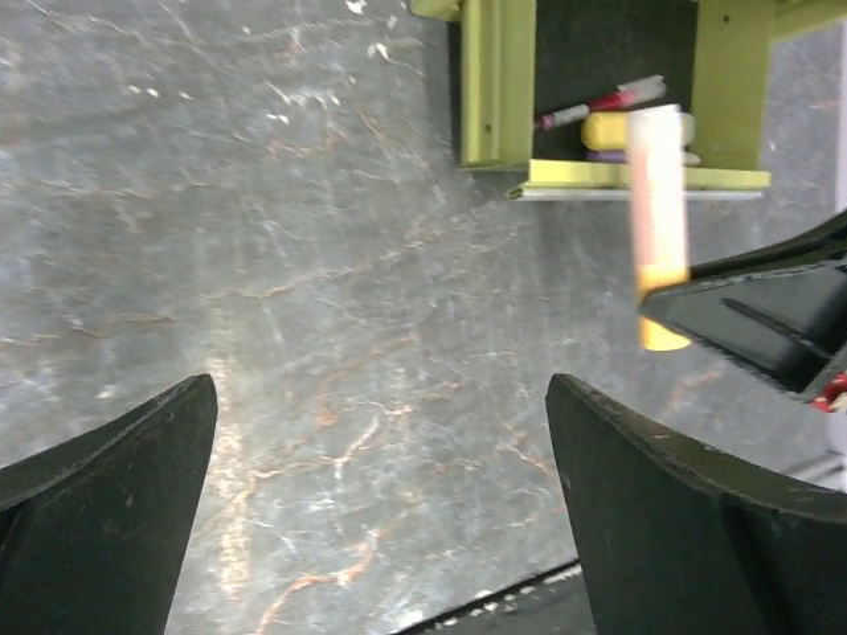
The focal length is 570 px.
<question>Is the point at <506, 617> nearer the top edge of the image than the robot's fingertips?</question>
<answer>No.</answer>
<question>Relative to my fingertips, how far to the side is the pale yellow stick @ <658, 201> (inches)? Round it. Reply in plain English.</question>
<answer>Taken left-right from the claw, the pale yellow stick @ <658, 201> is located 5 inches right.</answer>
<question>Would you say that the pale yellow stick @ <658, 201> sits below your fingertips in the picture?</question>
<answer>No.</answer>
